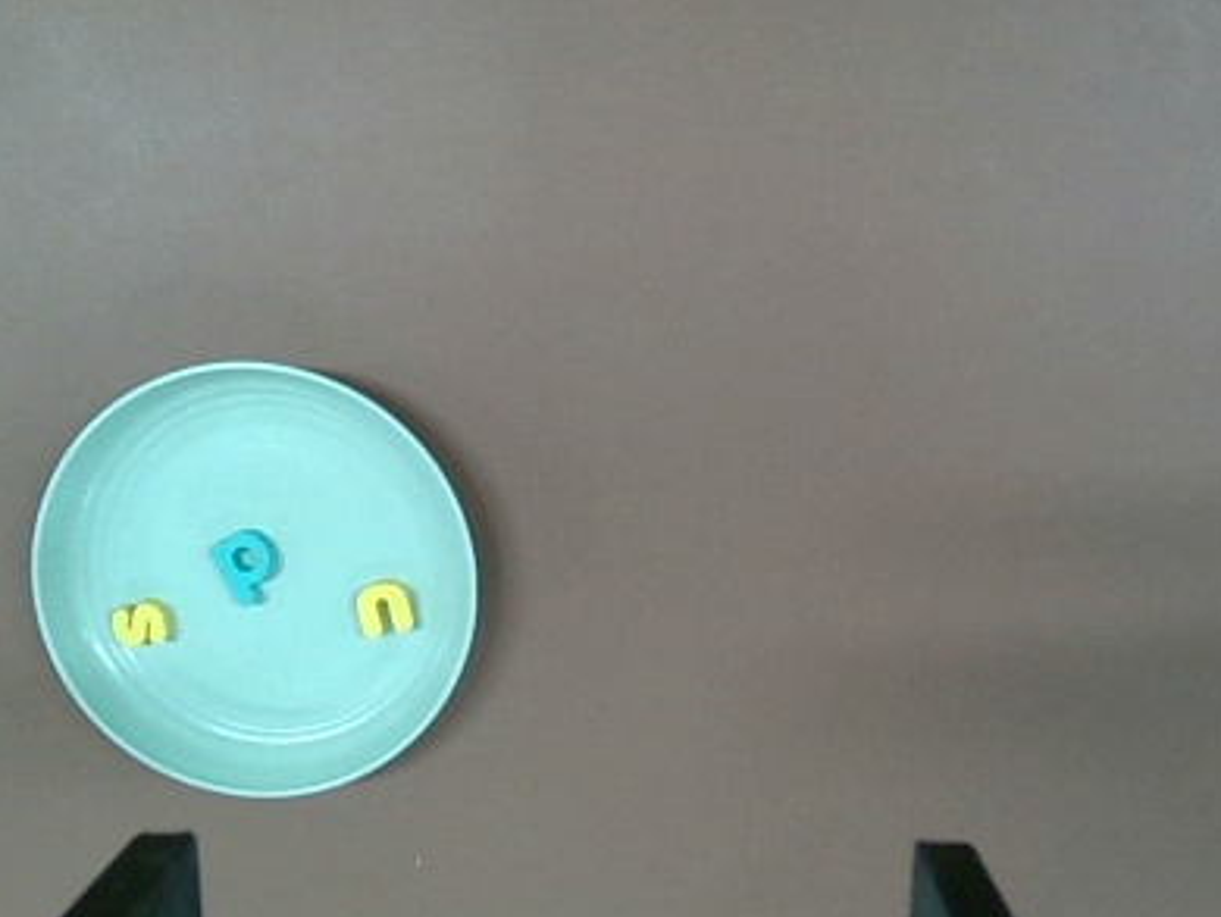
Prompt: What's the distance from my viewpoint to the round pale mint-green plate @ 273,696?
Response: about 0.564 m

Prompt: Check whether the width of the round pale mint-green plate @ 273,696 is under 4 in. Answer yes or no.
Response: no

